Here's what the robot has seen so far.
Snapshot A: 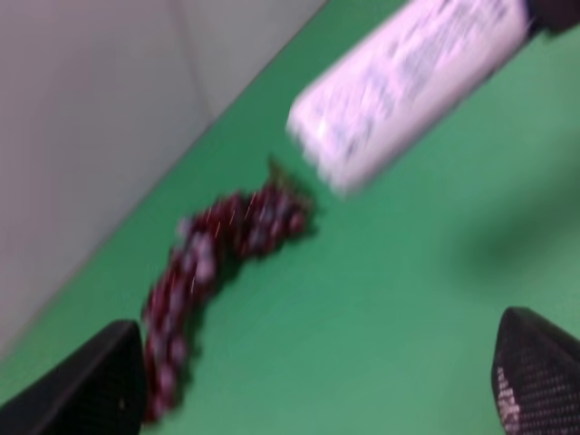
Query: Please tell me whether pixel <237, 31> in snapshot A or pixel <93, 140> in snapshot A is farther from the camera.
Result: pixel <237, 31> in snapshot A
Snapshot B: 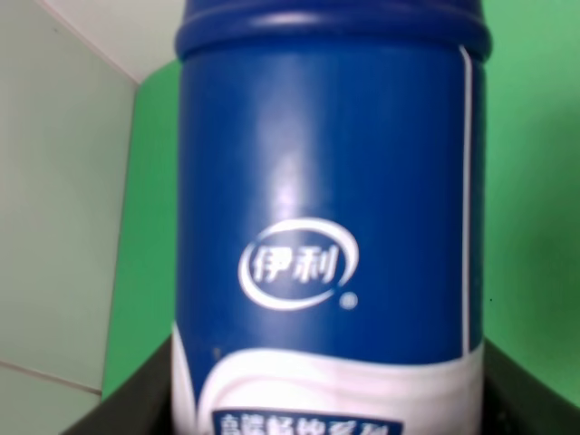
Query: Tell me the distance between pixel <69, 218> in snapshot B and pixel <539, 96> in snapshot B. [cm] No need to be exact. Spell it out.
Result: forty-two centimetres
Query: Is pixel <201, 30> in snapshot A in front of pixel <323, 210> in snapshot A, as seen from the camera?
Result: no
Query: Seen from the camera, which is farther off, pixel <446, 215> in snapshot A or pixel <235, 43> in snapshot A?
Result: pixel <235, 43> in snapshot A
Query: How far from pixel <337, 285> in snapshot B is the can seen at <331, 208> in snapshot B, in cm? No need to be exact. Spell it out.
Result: one centimetre
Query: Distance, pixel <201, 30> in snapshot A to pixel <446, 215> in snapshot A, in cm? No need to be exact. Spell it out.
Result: thirty-six centimetres
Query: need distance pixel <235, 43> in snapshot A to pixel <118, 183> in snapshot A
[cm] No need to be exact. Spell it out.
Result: twenty-two centimetres
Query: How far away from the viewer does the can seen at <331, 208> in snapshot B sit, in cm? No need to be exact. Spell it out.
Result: seven centimetres
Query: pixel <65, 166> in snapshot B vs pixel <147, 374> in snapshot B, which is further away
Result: pixel <65, 166> in snapshot B
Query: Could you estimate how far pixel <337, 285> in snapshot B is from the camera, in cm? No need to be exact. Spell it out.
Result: seven centimetres
